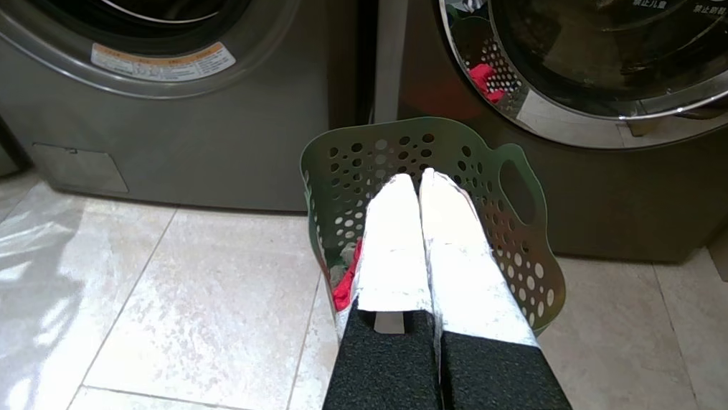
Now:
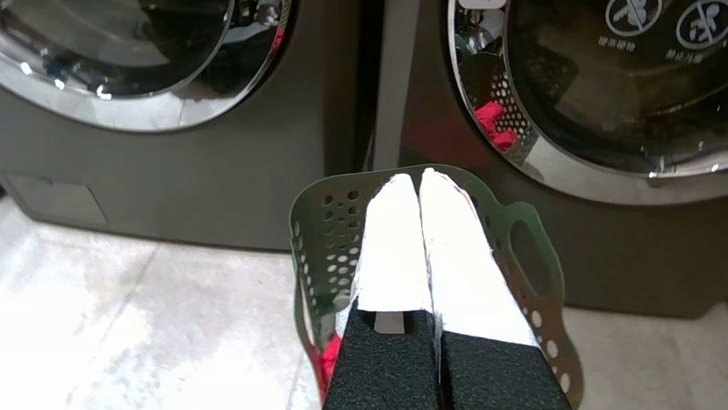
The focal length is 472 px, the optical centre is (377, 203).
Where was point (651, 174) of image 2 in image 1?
[628, 118]
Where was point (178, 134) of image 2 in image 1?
[193, 99]
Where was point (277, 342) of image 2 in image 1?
[289, 293]
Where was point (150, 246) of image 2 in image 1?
[168, 212]
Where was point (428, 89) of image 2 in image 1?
[421, 45]
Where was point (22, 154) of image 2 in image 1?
[49, 124]
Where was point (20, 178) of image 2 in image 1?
[47, 149]
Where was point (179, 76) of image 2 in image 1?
[194, 42]
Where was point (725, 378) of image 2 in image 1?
[706, 315]
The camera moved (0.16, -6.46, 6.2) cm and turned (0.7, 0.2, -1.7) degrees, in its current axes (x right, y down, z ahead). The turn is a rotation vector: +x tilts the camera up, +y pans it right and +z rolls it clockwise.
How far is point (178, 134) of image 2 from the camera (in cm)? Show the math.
In image 1: (193, 99)
Lens distortion: small
Corrected for the turn = (193, 99) rotated by (-0.7, -0.2, 1.7) degrees = (195, 99)
Disparity in y = 99 - 134 = -35 px
Pixels from centre = 99 - 203 = -104 px
Depth = (focal length · move down - pixels from centre · move ahead) / disparity = (472 · (-6.46) - (-104) · 6.2) / (-35) = (-3049.12 - (-644.8)) / (-35) = -2404.32 / (-35) = 68.7 cm
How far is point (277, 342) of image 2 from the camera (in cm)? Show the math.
In image 1: (289, 293)
Lens distortion: small
Corrected for the turn = (289, 293) rotated by (-0.7, -0.2, 1.7) degrees = (284, 296)
Disparity in y = 296 - 342 = -46 px
Pixels from centre = 296 - 203 = 93 px
Depth = (focal length · move down - pixels from centre · move ahead) / disparity = (472 · (-6.46) - 93 · 6.2) / (-46) = (-3049.12 - 576.6) / (-46) = -3625.72 / (-46) = 78.8 cm
